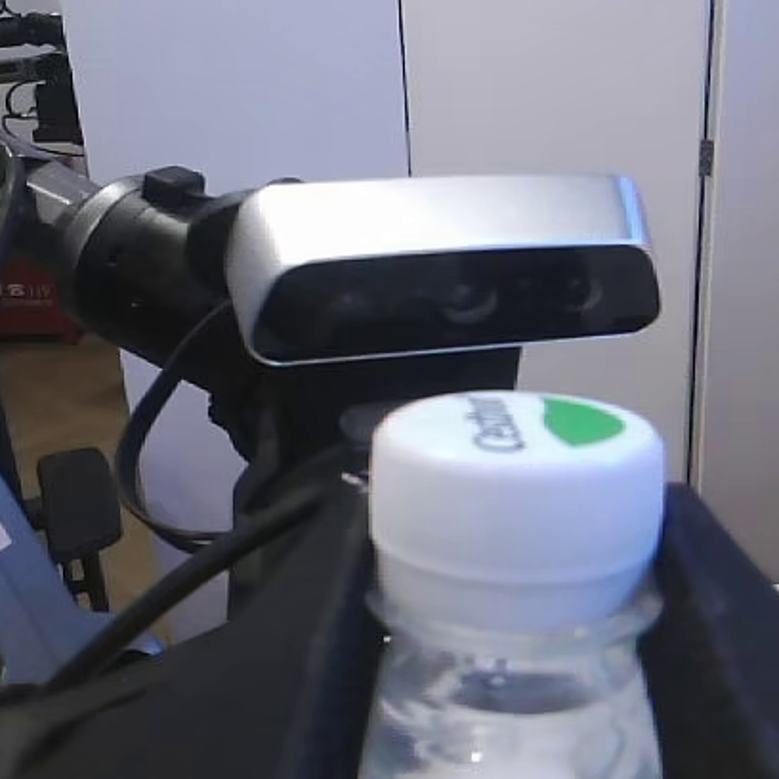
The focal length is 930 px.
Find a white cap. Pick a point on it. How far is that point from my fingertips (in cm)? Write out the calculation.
Where the fingertips would meet: pixel (508, 505), depth ≈ 12.1 cm
White cap: pixel (516, 503), depth ≈ 8.9 cm
Ahead = object depth - fingertip depth = 8.9 - 12.1 = -3.2 cm
Right of the fingertips ≈ 0.1 cm
Down from the fingertips ≈ -0.7 cm
Distance = √(ahead² + right² + down²) = √((-3.2)² + 0.1² + (-0.7)²) = 3.3 cm
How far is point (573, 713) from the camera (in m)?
0.093
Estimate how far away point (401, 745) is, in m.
0.093
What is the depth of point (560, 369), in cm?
130.3
